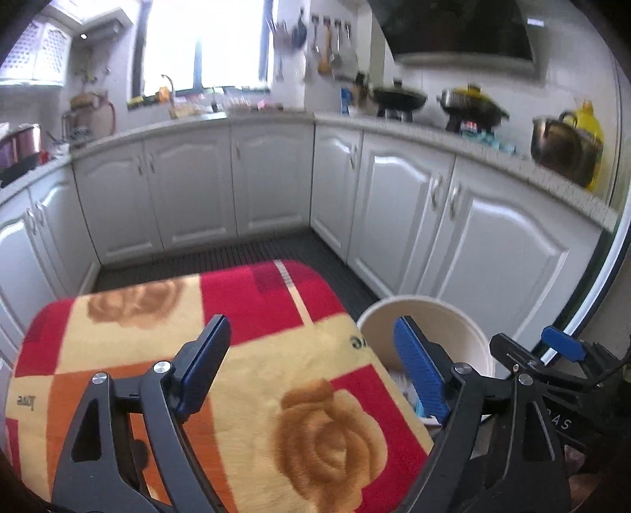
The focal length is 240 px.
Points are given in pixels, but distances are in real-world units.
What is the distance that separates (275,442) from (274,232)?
53.11 inches

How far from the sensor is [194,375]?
0.07 metres

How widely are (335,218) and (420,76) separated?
103.4cm

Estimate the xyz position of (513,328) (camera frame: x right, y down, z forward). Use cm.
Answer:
(51.7, 18.0, 44.3)

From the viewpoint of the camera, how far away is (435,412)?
0.210 feet

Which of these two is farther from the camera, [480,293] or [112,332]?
[480,293]

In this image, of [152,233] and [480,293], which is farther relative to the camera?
[152,233]

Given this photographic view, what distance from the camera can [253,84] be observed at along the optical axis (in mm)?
1433

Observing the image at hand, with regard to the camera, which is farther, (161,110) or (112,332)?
(161,110)

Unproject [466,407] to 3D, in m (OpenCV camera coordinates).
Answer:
(0.046, 0.045, 0.051)

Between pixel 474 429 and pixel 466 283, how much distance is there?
0.67 metres

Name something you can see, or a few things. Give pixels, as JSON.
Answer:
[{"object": "yellow jug", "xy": [587, 120]}]

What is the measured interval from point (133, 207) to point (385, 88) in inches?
54.21

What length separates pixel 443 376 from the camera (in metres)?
0.07

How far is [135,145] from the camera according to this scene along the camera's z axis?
848 millimetres

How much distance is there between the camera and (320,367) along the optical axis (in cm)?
24.3

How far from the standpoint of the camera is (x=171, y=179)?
1.04 m

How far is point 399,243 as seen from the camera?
832mm
